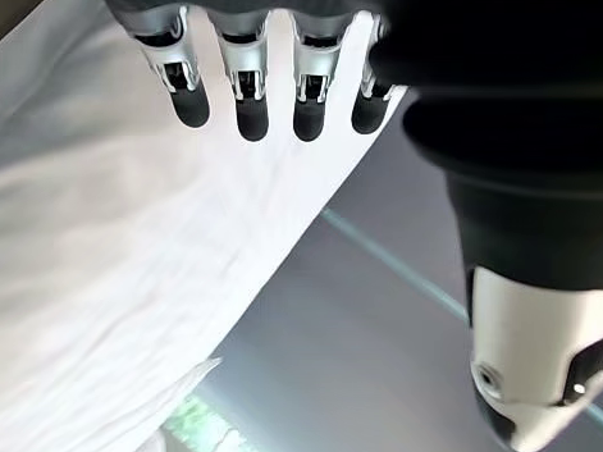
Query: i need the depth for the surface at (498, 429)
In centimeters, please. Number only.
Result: 9.9
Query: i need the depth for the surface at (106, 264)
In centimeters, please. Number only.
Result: 31.6
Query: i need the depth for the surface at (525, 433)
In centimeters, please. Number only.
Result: 9.3
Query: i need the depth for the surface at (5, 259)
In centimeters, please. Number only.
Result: 26.9
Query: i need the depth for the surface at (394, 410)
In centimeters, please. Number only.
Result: 104.2
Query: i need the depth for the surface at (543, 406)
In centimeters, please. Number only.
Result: 8.6
